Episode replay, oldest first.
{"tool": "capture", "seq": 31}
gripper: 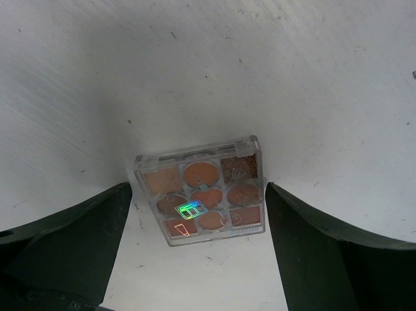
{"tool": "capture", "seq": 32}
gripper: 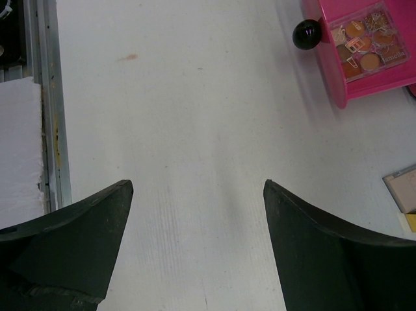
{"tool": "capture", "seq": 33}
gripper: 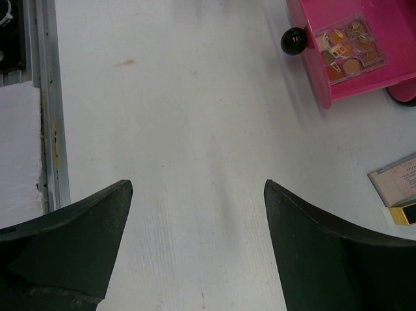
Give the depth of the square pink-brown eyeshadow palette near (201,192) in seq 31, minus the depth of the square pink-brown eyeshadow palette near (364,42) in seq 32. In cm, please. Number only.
-12.4
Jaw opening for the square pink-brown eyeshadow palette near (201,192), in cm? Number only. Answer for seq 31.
6.8
